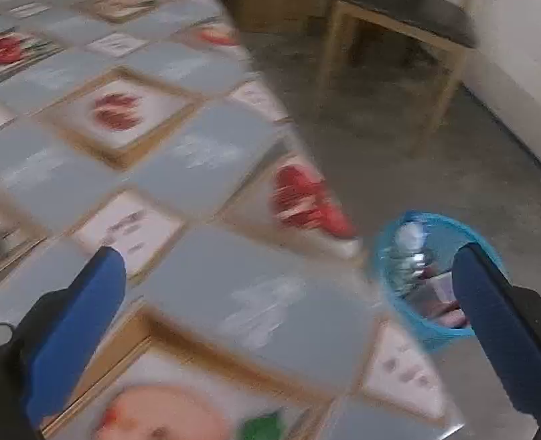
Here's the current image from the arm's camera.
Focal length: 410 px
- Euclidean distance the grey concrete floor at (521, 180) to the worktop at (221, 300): 131 cm.
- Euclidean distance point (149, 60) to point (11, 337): 42 cm.
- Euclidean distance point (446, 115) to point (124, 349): 146 cm.
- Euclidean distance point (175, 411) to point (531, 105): 156 cm.
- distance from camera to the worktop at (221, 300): 26 cm.
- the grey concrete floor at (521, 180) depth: 121 cm.
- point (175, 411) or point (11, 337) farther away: Point (175, 411).
